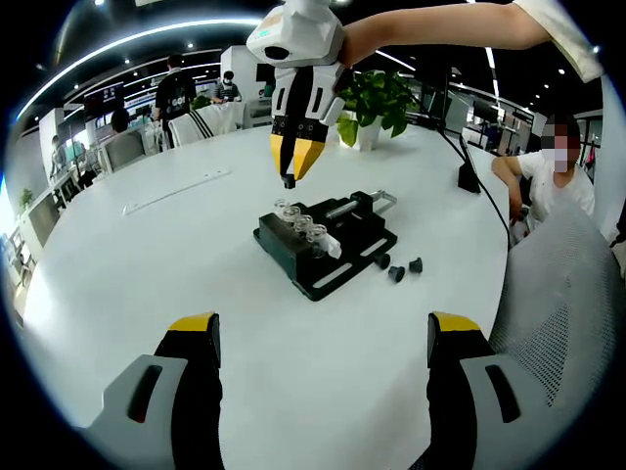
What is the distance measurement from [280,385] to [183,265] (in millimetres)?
191

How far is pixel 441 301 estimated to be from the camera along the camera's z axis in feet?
0.639

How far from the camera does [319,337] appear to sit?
0.546 feet

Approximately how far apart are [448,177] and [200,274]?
2.152 ft

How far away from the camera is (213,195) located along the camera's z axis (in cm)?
37.8

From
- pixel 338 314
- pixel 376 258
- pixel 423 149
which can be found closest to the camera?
pixel 338 314

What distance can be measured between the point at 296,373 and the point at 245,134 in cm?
102.3

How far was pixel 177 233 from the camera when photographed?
10.82 inches

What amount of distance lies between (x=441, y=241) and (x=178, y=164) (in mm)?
774

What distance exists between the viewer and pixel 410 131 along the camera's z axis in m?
1.258

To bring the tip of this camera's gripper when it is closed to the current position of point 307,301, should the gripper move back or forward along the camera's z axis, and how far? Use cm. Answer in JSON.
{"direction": "forward", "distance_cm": 8.3}

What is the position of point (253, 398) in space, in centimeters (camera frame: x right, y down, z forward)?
(-5.3, 13.5, 11.4)

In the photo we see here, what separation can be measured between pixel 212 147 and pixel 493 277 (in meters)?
0.955

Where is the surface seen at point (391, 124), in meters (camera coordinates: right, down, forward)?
(0.237, -0.339, 0.605)

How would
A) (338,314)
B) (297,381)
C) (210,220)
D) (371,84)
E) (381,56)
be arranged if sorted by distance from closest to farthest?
(297,381) → (338,314) → (210,220) → (371,84) → (381,56)

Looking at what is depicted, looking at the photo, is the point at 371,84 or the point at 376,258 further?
the point at 371,84

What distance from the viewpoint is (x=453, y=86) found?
12.576ft

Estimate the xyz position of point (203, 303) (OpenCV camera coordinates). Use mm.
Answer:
(-125, 82, 184)

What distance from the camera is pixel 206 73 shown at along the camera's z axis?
3838mm

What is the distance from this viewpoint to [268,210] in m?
0.337

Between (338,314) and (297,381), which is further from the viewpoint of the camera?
(338,314)

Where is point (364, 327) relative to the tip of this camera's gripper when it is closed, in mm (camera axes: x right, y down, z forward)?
(37, 37, 59)

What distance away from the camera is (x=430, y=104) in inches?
57.39

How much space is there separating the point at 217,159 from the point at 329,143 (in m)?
0.405

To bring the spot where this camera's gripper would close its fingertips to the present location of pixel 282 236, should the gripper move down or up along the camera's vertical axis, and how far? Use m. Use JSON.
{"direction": "up", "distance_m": 0.048}

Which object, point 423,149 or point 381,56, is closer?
point 423,149

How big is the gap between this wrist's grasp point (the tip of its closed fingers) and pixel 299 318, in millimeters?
76
